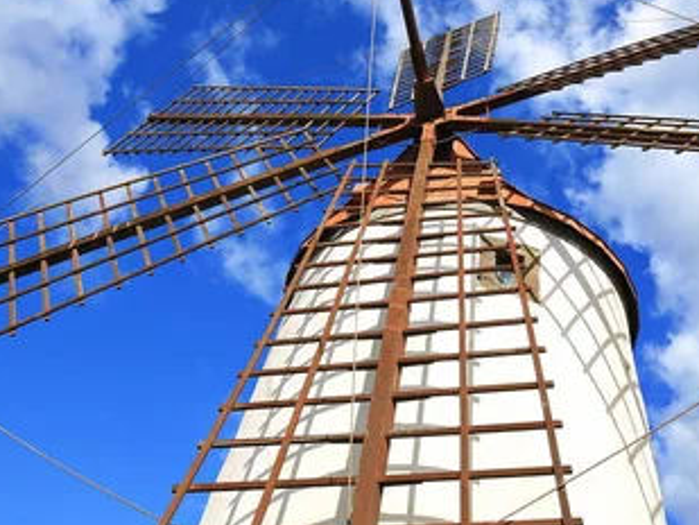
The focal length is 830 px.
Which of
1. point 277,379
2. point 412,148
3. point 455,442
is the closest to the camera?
point 455,442

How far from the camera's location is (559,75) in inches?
411

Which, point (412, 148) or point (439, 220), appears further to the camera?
point (412, 148)

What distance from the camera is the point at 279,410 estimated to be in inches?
255

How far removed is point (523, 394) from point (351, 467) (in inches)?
61.8

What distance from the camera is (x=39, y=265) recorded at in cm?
779

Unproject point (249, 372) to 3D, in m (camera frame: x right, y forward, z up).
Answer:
(-0.62, 5.36, -0.69)

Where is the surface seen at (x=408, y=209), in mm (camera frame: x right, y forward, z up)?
(496, 6847, 443)

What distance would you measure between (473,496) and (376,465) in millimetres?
1301

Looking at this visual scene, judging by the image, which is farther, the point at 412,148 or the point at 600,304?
the point at 412,148

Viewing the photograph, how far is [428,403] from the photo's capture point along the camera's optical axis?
5841 millimetres

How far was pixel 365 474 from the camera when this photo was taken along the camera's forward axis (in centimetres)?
435

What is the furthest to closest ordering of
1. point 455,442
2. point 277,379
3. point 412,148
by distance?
point 412,148 → point 277,379 → point 455,442

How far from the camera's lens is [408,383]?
5.98 meters

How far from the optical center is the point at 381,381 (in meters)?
4.91

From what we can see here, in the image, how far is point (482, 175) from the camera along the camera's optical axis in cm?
808

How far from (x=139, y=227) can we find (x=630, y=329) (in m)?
4.96

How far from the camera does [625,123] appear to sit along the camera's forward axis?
836 centimetres

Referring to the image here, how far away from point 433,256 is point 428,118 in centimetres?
397

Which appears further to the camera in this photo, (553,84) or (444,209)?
(553,84)

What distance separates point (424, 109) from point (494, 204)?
101 inches

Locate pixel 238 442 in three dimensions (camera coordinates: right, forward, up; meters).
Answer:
(-0.62, 4.85, -1.02)

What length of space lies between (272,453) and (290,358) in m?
0.72
